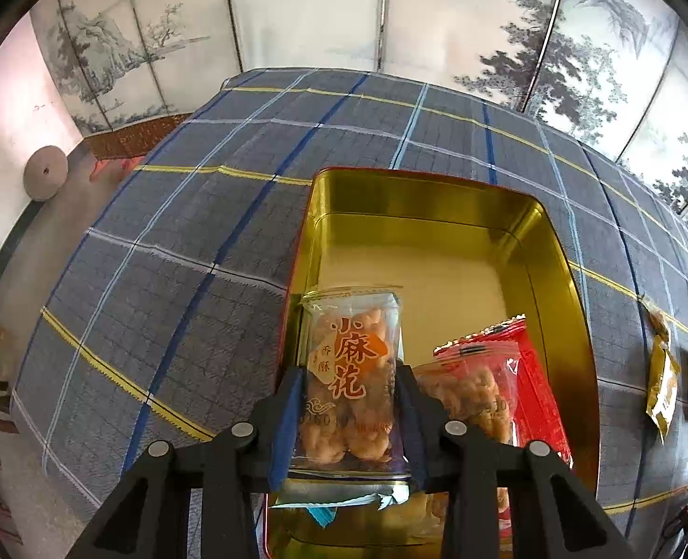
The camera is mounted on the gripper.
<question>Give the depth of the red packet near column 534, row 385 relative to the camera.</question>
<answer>Close to 118 mm.</answer>
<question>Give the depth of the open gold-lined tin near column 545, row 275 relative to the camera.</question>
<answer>Close to 177 mm.</answer>
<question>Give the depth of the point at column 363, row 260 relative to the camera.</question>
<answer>Close to 208 mm.</answer>
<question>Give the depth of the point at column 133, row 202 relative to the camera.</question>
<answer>Close to 255 mm.</answer>
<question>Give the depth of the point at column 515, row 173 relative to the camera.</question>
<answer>Close to 276 mm.</answer>
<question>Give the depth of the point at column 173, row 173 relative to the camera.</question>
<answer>Close to 274 mm.</answer>
